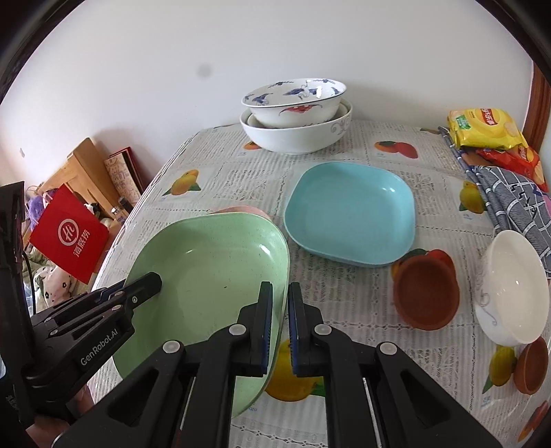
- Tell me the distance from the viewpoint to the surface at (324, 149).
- Somewhere near 33.6 cm.
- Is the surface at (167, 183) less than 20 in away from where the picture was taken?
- Yes.
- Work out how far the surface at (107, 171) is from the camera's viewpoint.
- It's about 59.2 cm away.
